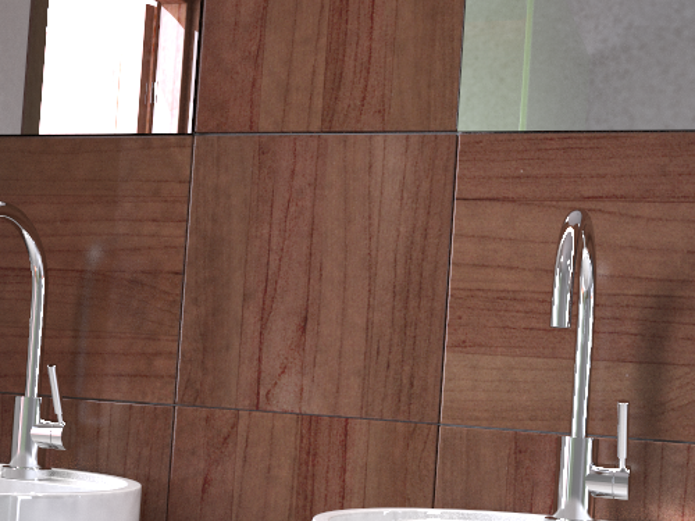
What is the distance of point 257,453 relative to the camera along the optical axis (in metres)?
1.38

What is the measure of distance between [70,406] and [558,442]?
0.59 metres

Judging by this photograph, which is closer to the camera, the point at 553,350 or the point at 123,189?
the point at 553,350

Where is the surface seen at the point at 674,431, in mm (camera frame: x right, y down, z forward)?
(332, 174, 1249)

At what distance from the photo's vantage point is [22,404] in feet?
4.61

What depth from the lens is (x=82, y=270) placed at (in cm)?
148

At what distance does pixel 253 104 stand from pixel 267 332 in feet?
0.87

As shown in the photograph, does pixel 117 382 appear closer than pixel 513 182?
No

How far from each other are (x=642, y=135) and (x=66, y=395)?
2.38 ft

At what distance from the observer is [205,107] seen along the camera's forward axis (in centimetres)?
146

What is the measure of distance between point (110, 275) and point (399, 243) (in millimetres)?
357

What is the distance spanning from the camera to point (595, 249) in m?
1.22

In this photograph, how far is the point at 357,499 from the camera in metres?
1.34

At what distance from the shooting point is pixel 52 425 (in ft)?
4.59

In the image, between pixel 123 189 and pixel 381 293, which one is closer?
pixel 381 293

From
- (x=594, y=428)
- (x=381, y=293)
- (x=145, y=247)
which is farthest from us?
(x=145, y=247)

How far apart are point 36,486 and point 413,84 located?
62 centimetres

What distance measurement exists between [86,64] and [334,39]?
0.31 m

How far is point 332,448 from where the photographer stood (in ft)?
4.45

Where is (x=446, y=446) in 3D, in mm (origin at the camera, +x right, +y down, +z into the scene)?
(107, 200, 1318)

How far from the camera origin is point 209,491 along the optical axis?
1.40 m

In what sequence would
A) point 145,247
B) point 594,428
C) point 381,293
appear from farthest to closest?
1. point 145,247
2. point 381,293
3. point 594,428

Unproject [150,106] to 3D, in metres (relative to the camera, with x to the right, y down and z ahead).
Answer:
(-0.23, -0.18, 1.47)
